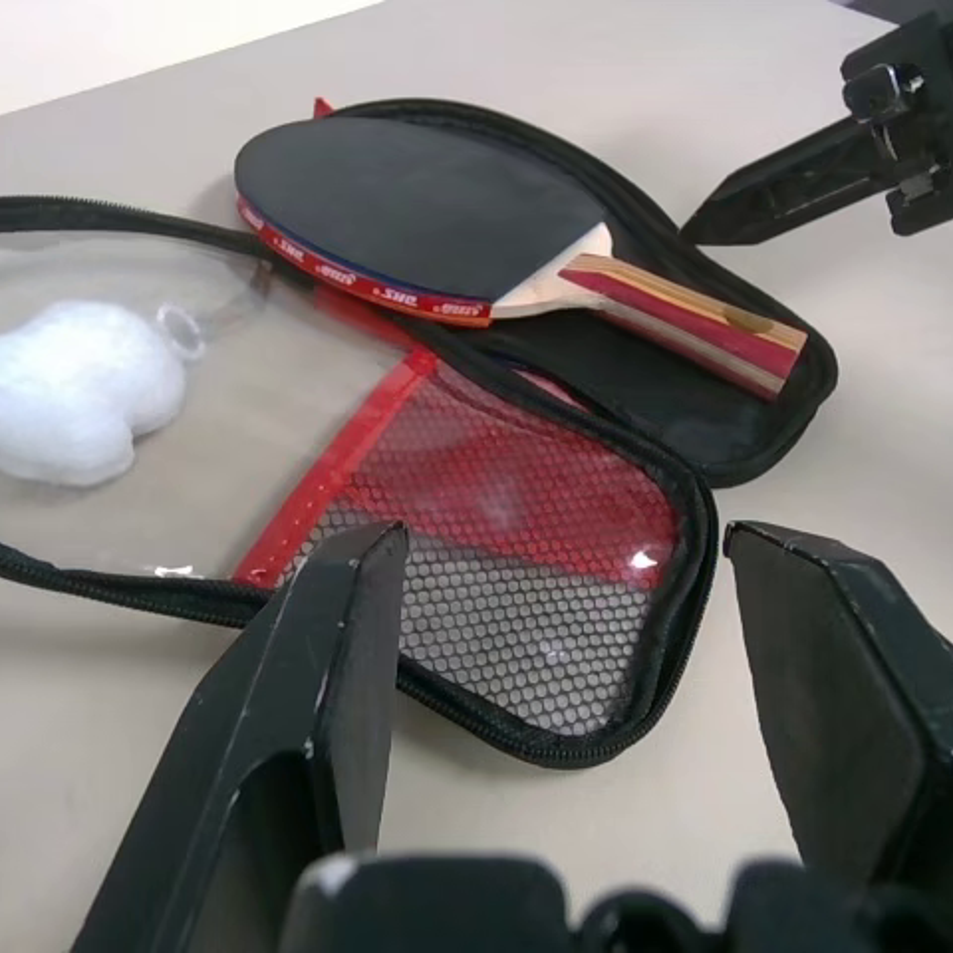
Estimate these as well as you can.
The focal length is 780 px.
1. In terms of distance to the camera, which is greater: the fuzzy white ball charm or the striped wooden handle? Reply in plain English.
Depth comparison of the fuzzy white ball charm and the striped wooden handle: the farther is the striped wooden handle.
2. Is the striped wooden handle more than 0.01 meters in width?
yes
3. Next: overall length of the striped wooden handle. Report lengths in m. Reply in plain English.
At its longest, the striped wooden handle measures roughly 0.089 meters.
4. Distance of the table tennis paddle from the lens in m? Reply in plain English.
In this image, the depth of the table tennis paddle is roughly 0.288 meters.
